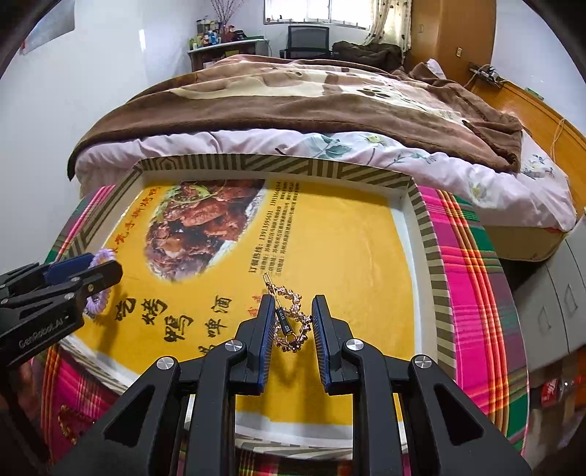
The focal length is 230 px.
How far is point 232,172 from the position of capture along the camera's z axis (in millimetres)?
234

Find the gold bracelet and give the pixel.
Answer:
[293,319]

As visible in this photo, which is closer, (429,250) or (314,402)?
(314,402)

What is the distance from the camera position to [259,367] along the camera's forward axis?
0.219 ft

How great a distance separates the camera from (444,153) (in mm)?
414

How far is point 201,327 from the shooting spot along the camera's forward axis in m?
0.141

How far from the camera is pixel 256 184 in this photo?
0.767ft

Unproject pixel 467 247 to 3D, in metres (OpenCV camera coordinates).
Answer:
(0.189, 0.002, 0.187)

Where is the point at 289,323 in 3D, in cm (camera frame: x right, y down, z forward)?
(-0.1, 4.5, 12.5)

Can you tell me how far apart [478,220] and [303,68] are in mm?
1241

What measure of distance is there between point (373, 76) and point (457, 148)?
101.4 centimetres

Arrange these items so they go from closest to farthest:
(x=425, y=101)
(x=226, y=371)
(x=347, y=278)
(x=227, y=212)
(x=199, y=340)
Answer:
(x=226, y=371)
(x=199, y=340)
(x=347, y=278)
(x=227, y=212)
(x=425, y=101)

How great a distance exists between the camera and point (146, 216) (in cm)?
21.0

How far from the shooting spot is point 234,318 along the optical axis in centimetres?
14.6

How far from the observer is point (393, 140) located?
41.5cm

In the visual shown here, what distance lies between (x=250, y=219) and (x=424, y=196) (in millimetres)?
202

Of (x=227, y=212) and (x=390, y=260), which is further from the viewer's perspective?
(x=227, y=212)

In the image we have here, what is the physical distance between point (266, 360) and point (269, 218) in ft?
0.477
